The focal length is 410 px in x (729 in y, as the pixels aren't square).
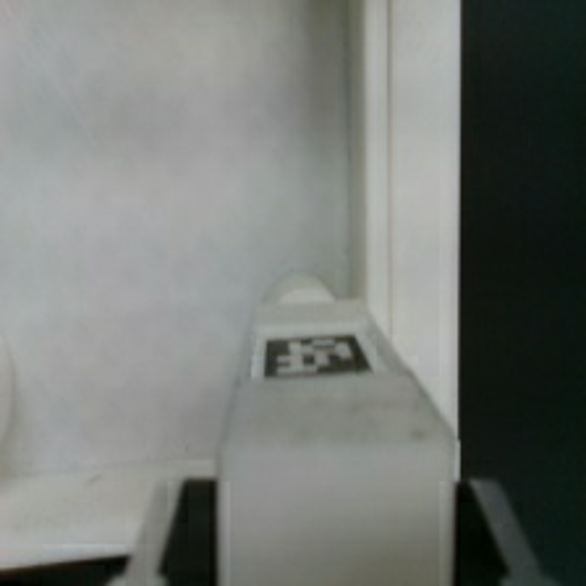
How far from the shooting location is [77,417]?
0.146 m

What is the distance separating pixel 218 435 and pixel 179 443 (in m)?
0.014

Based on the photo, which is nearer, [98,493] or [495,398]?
[98,493]

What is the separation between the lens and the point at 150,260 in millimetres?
144

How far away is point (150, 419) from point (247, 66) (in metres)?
0.078

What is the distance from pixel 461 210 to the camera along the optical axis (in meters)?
0.152

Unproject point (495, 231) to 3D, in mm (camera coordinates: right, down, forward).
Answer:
(73, -12, 153)

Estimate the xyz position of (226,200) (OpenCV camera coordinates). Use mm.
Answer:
(-25, -17, 145)

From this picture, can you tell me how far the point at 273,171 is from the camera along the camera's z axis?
14.6cm

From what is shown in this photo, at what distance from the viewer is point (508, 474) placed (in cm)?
16.0

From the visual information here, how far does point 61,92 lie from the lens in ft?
0.453

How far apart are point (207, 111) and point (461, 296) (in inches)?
3.91

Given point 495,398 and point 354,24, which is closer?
point 354,24

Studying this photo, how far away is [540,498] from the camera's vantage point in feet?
0.532

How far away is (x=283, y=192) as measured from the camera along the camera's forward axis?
0.146m

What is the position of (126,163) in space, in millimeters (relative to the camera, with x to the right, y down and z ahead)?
(-58, -24, 141)

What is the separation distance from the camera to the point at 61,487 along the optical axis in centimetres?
13.9

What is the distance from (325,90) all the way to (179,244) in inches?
2.35

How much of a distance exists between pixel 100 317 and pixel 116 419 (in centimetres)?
2.1

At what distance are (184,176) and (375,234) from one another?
6.7cm
